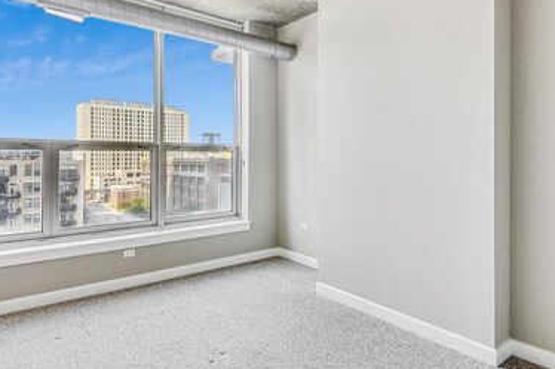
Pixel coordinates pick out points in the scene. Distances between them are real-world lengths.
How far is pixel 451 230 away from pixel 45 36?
161 inches

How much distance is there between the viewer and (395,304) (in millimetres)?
3263

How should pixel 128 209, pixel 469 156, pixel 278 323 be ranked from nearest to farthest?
pixel 469 156, pixel 278 323, pixel 128 209

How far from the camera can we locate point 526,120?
8.78ft

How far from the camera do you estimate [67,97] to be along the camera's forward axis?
371cm

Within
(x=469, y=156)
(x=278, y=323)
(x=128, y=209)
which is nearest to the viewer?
(x=469, y=156)

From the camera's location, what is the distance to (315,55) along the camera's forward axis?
15.1 feet

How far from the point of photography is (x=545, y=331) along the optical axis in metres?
2.70

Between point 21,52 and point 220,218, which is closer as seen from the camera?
point 21,52

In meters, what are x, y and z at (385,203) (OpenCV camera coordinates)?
(0.90, 0.15, 3.29)

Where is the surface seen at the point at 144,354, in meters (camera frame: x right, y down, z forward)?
(-0.94, 1.18, 2.69)

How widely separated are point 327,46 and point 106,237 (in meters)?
2.98

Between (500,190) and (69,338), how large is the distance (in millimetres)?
3298

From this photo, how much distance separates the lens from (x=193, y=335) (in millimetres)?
2993

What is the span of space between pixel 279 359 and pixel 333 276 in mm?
1235

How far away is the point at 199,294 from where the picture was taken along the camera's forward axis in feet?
12.6

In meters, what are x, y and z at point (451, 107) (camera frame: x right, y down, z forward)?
(1.25, -0.57, 2.79)

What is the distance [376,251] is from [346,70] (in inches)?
65.2

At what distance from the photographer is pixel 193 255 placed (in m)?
4.46

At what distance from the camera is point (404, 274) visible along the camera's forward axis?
3.18 m

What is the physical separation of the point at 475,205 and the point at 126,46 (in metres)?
3.74

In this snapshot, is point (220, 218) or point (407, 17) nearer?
point (407, 17)
